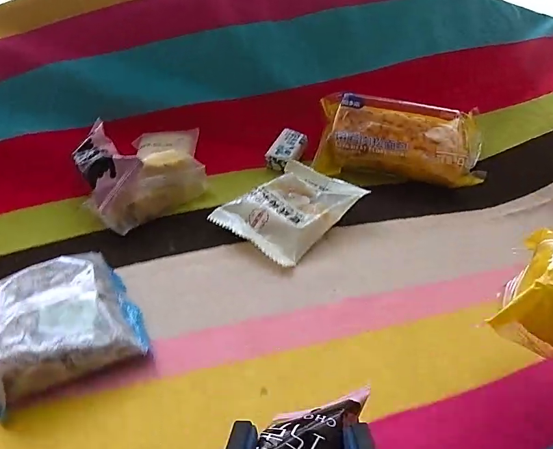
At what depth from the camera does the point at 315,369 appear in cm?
17.6

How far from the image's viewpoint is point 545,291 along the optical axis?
0.120 meters

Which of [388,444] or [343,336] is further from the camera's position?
[343,336]

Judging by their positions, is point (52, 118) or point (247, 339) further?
point (52, 118)

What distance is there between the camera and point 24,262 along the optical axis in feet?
0.786

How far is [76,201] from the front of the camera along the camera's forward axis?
0.283 m

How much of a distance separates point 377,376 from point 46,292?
161mm

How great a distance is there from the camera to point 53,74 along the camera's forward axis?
11.57 inches

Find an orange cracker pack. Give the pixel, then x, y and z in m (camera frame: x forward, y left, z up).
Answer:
[398,141], at (0.290, -0.085, 0.062)

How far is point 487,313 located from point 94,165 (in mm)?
247

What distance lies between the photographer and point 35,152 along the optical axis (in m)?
0.291

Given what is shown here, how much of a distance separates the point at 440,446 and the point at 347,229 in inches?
5.74

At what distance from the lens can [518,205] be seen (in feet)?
0.934

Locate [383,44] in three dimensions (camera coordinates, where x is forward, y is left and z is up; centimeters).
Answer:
(33.3, -8.7, 15.9)

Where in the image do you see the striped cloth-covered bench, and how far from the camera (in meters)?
(169, 59), 0.313 meters

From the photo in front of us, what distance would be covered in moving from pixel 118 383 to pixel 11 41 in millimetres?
299

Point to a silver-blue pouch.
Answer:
(59, 329)

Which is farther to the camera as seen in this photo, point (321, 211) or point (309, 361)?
point (321, 211)

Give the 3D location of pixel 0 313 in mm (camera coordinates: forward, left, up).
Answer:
(169, 133, -34)

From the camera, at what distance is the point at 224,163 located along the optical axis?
0.318 meters
